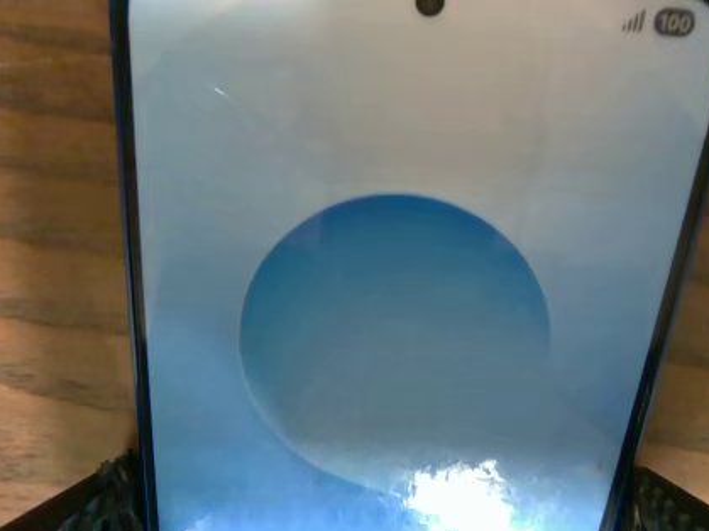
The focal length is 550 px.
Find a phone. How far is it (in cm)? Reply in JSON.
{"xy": [417, 166], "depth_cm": 6.9}
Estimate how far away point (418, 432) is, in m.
0.083
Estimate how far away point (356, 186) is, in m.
0.070
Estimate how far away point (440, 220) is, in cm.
7.1
